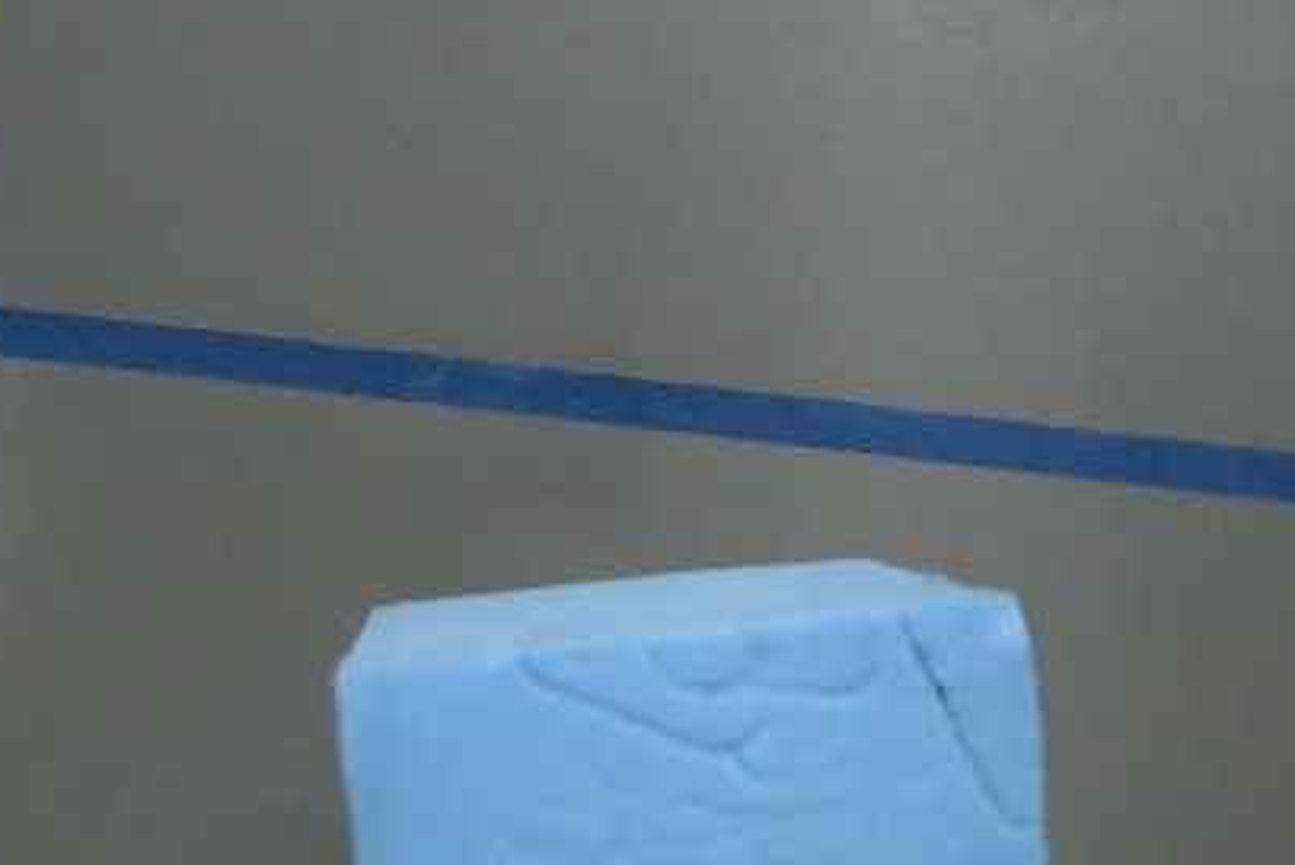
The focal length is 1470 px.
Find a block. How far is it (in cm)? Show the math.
Position in the image: (703, 805)
Opposite edges: (349, 802), (1041, 802)
Size in pixels = 1041 - 349 = 692 px
Physical size ≈ 6.7 cm
Depth = focal length · physical size / size in pixels = 1470 · 6.7 / 692 = 14.2 cm
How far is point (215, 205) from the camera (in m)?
0.29
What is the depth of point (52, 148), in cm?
29.5
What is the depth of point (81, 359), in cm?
28.8
